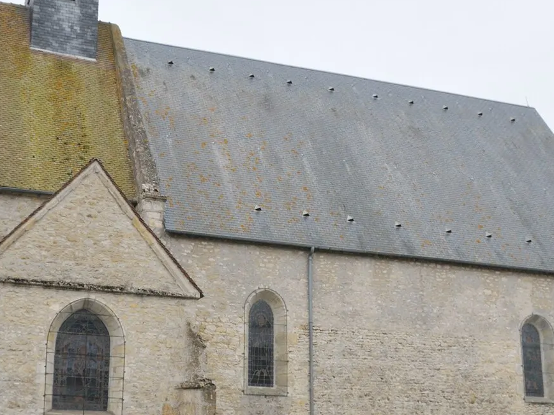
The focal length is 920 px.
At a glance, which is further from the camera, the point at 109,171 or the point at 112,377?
the point at 109,171

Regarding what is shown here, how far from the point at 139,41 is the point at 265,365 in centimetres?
1074

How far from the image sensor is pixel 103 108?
77.4 feet

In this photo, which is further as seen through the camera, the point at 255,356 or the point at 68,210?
the point at 255,356

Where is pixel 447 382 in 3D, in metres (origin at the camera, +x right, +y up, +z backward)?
(4.33, -4.47, -23.93)

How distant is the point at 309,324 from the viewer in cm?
2264

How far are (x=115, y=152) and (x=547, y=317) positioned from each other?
12.8 m

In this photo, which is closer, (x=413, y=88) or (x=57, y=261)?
(x=57, y=261)

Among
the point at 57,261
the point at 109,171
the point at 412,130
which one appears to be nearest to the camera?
the point at 57,261

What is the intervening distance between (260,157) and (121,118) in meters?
4.08

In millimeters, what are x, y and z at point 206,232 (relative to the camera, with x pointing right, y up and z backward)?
(-1693, -594, -21976)

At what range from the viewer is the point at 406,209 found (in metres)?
25.9

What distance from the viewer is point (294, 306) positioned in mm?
22665

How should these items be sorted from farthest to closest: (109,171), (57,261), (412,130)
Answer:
(412,130), (109,171), (57,261)

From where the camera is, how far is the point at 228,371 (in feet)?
70.9

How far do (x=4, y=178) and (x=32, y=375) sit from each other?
5.55 m

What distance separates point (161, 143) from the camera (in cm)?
2396

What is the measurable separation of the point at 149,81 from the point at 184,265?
6.53 meters

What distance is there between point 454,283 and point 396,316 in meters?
2.15

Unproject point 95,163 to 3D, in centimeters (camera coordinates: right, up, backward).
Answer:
(-362, 88, -1820)

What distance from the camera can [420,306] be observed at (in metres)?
24.2

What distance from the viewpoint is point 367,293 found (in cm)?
2365

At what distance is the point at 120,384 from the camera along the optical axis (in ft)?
57.1
